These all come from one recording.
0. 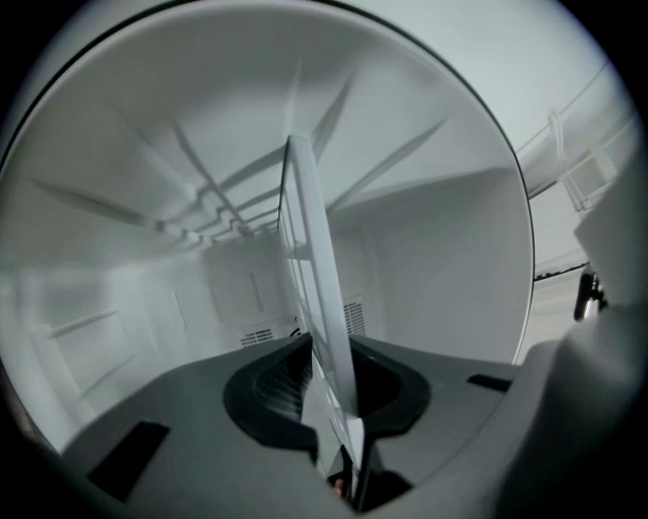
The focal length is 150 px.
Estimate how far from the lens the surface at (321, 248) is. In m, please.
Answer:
0.064
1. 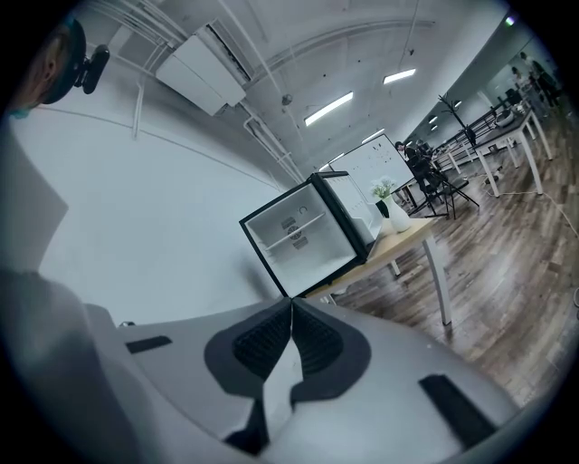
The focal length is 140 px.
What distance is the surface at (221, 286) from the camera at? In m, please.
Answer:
0.602
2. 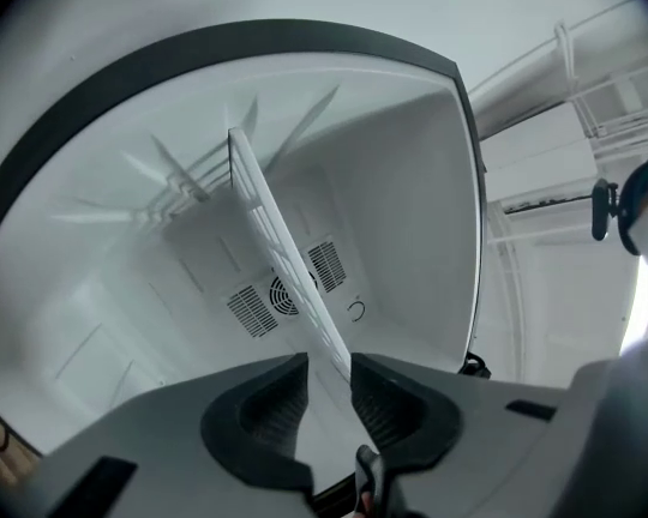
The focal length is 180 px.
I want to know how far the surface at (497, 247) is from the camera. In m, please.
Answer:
1.730
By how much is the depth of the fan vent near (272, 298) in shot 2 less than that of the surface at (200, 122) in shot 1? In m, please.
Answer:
1.136
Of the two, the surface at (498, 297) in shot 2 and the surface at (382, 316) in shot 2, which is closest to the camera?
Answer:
surface at (382, 316) in shot 2
